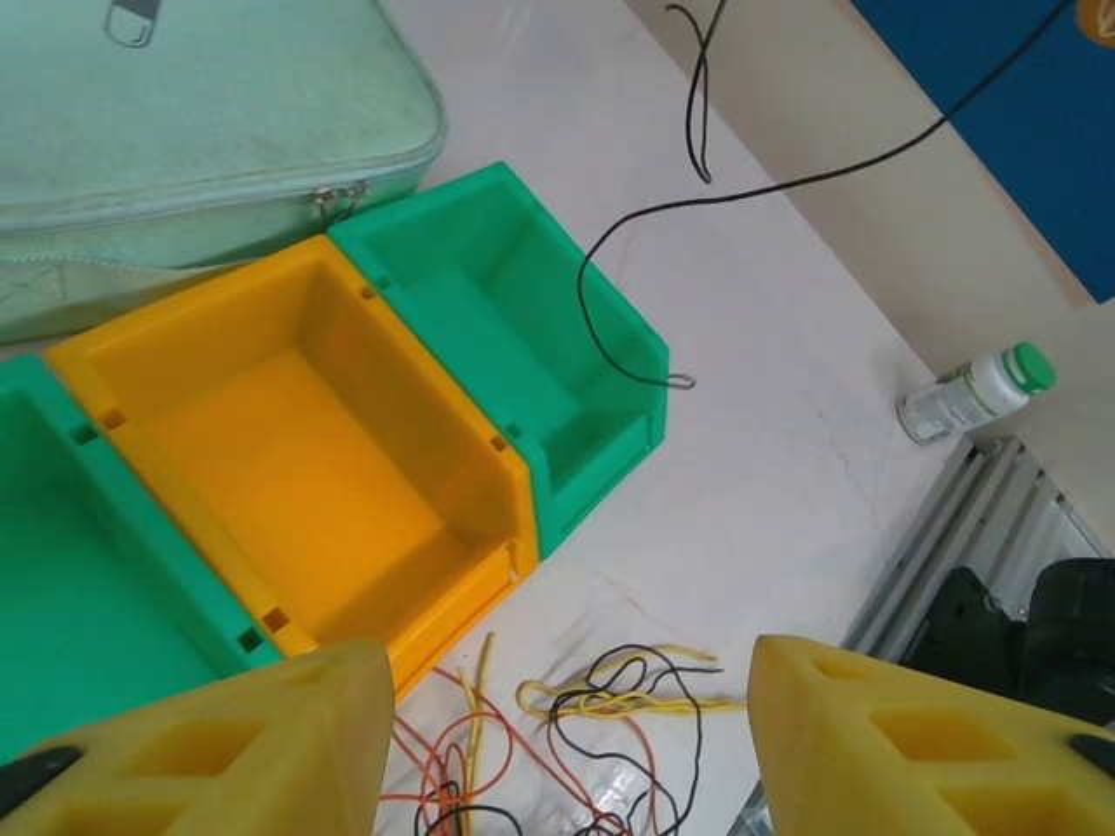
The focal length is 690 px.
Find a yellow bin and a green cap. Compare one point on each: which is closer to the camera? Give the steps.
Yellow bin: at (310, 448), depth ≈ 33.6 cm
Green cap: at (1028, 366), depth ≈ 51.3 cm
Comparison: 33.6 < 51.3
Closer to the camera: yellow bin
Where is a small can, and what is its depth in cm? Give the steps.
Pixel: (988, 387)
Edge pixels: (964, 364), (989, 422)
Size in the image = √((989 - 964)² + (422 - 364)²) = 63 px
True size ≈ 4.9 cm
Distance from the camera = focal length · true size / size in the image = 690 · 4.9 / 63 = 53.7 cm
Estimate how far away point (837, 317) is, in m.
0.612
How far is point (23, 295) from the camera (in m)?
0.270
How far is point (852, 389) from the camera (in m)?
0.577
